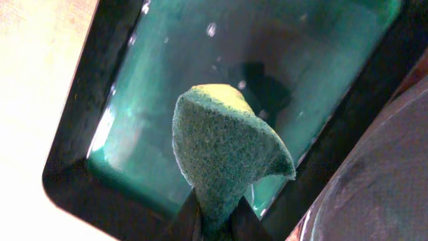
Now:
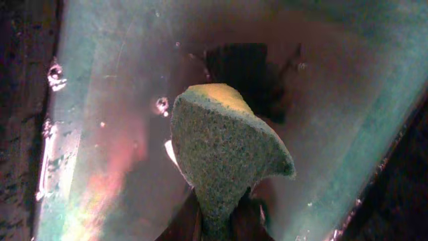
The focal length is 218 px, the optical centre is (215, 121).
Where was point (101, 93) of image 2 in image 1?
[172, 21]
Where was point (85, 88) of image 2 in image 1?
[162, 16]
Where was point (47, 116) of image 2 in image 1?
[133, 32]
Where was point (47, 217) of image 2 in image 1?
[112, 108]
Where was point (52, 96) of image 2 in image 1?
[140, 19]
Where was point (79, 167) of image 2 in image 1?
[144, 72]
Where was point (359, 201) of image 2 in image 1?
[330, 118]
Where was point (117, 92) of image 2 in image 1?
[182, 22]
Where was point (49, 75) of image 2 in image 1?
[143, 4]
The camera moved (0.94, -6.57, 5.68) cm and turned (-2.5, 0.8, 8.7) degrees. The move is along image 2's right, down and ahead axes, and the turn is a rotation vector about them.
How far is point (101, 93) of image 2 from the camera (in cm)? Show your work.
In image 1: (172, 21)
Lens distortion: small
Corrected for the turn = (172, 21) rotated by (2.5, -0.8, -8.7) degrees = (152, 17)
Disparity in y = 17 − 93 = -76 px
Pixels from centre = 17 − 121 = -104 px
Depth = (focal length × move down − pixels from centre × move ahead) / disparity = (218 × (-6.57) − (-104) × 5.68) / (-76) = (-1432.26 − (-590.72)) / (-76) = -841.54 / (-76) = 11.1 cm
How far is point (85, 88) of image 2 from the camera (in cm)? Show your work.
In image 1: (162, 16)
Lens distortion: small
Corrected for the turn = (162, 16) rotated by (2.5, -0.8, -8.7) degrees = (141, 13)
Disparity in y = 13 − 88 = -75 px
Pixels from centre = 13 − 121 = -108 px
Depth = (focal length × move down − pixels from centre × move ahead) / disparity = (218 × (-6.57) − (-108) × 5.68) / (-75) = (-1432.26 − (-613.44)) / (-75) = -818.82 / (-75) = 10.9 cm
